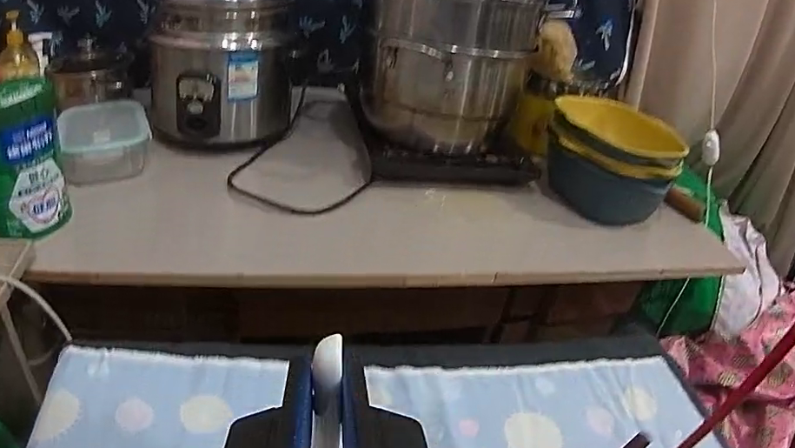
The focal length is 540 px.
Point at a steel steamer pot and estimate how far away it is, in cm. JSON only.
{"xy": [455, 42], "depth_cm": 69.5}
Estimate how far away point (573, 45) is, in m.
0.851
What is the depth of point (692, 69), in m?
0.931
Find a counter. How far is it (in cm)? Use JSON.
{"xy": [368, 233], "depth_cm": 68.5}
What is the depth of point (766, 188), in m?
1.000
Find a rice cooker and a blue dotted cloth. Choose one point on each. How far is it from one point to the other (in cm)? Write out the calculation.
Rice cooker: at (221, 76), depth ≈ 77.1 cm
Blue dotted cloth: at (151, 424), depth ≈ 42.2 cm
Offset across the image ≈ 39.8 cm
Depth offset = 77.1 − 42.2 = 34.9 cm
Total distance = √(offset across the image² + depth offset²) = √(39.8² + 34.9²) = 52.9 cm
